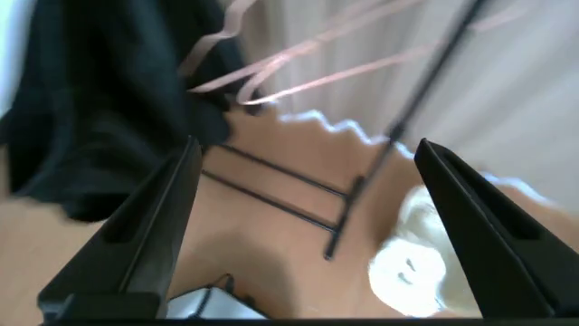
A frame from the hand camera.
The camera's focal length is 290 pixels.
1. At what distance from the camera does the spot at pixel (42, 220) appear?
The spot at pixel (42, 220) lies at roughly 1.34 m from the camera.
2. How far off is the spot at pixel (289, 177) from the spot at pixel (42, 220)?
The spot at pixel (289, 177) lies at a distance from the spot at pixel (42, 220) of about 1.17 m.
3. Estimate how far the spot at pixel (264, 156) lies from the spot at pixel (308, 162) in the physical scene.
Taking depth into account, the spot at pixel (308, 162) and the spot at pixel (264, 156) are 0.22 m apart.
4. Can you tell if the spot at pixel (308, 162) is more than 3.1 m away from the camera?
No
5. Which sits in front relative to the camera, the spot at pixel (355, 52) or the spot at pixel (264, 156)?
In the depth comparison of the spot at pixel (355, 52) and the spot at pixel (264, 156), the closer one is the spot at pixel (355, 52).
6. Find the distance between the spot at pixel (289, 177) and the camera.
The z-distance from the camera to the spot at pixel (289, 177) is 1.41 m.
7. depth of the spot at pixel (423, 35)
The spot at pixel (423, 35) sits 0.81 m from the camera.
